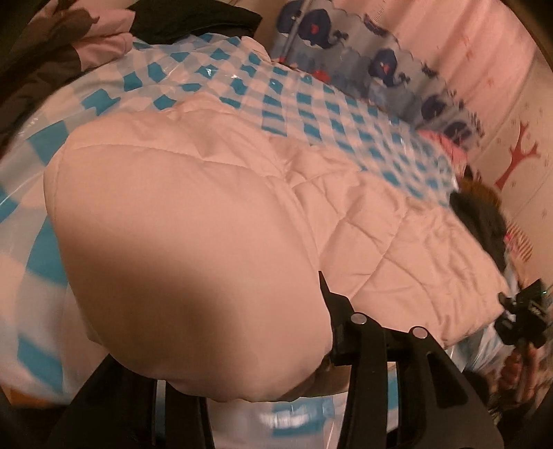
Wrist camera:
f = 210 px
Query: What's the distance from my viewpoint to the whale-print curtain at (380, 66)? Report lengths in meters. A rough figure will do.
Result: around 0.75 m
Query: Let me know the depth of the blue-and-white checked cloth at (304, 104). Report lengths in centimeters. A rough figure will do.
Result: around 62 cm
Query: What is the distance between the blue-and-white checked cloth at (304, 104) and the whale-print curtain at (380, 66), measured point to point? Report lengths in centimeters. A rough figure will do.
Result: around 61 cm
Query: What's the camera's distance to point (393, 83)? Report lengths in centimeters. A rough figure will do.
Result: around 83 cm
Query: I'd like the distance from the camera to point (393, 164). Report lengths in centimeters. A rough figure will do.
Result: around 59 cm
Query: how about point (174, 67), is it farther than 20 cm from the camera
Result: yes
